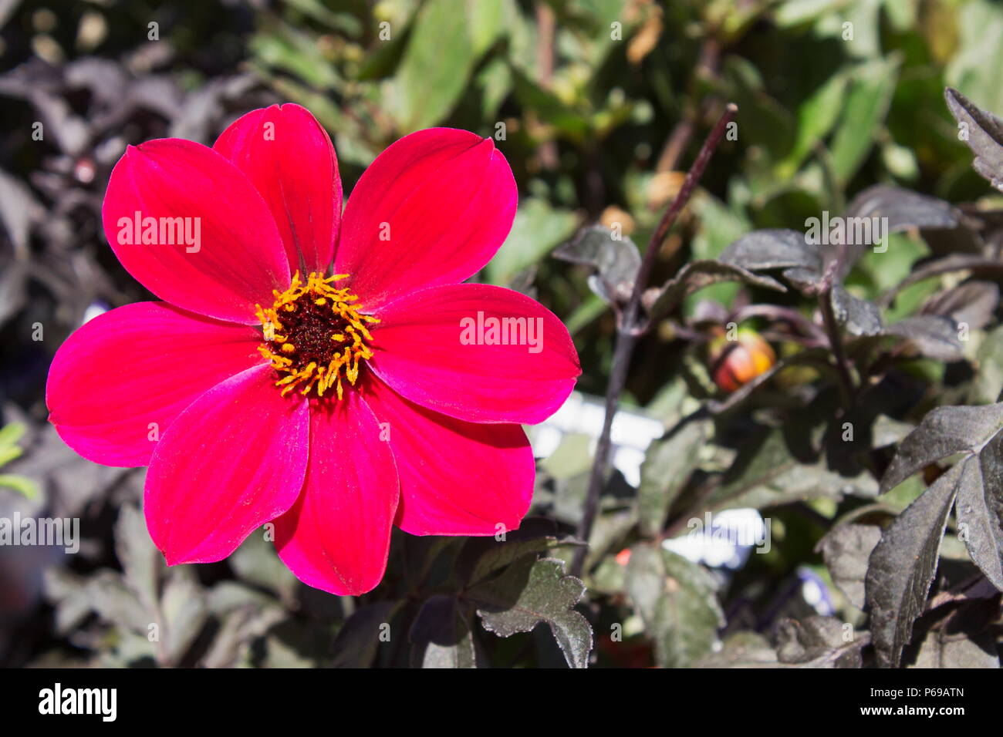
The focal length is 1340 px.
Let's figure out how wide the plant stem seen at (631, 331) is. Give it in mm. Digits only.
4
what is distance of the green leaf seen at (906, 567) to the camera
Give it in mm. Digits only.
244
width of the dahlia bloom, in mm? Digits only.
90
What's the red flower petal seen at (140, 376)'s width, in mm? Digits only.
24
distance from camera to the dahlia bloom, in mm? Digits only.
260
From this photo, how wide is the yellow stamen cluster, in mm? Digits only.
24
